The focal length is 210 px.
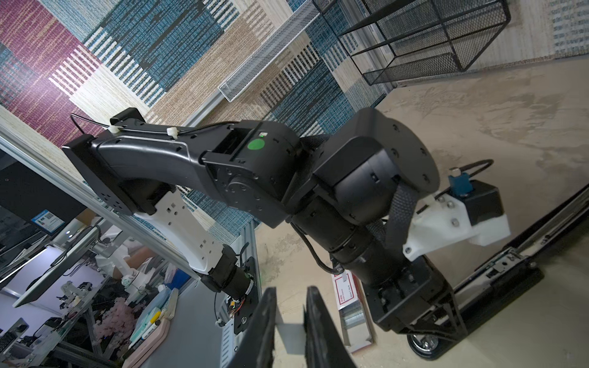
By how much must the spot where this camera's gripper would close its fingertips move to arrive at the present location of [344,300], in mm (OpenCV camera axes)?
(86, 127, 235)

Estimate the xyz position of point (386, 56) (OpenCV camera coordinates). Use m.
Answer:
(0.329, -0.402, 0.713)

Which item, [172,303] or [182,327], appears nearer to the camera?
[182,327]

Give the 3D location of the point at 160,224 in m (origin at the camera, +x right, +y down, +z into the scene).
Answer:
(-0.221, 0.069, 0.350)

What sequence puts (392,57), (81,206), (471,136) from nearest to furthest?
1. (471,136)
2. (392,57)
3. (81,206)

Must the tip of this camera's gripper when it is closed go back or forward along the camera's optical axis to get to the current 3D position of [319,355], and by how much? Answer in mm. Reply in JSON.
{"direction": "back", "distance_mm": 33}

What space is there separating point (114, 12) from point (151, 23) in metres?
0.088

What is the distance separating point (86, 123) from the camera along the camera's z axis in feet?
2.050

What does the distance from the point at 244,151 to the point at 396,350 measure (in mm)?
286

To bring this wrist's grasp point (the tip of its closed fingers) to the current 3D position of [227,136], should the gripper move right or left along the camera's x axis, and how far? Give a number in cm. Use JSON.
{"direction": "left", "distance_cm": 5.9}

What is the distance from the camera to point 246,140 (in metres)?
0.182

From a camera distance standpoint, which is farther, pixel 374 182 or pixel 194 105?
pixel 194 105

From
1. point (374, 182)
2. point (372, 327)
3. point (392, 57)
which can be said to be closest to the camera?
point (374, 182)

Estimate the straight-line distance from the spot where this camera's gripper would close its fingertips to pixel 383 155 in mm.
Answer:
89

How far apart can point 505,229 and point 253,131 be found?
0.236 metres

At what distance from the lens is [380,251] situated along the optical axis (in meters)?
0.187

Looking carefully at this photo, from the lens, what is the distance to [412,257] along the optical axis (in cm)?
18.6

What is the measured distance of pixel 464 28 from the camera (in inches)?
18.52

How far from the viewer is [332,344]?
6.2cm

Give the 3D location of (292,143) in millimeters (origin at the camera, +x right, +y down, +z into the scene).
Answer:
(1, -32, 188)

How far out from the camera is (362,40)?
73.2 centimetres

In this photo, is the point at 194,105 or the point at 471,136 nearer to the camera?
the point at 471,136

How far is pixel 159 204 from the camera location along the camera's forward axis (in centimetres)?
33.7

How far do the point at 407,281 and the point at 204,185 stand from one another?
194mm

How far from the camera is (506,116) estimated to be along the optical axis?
35.9 centimetres

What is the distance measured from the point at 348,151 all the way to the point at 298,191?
0.159 ft

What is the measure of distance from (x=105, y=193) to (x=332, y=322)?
0.326 meters
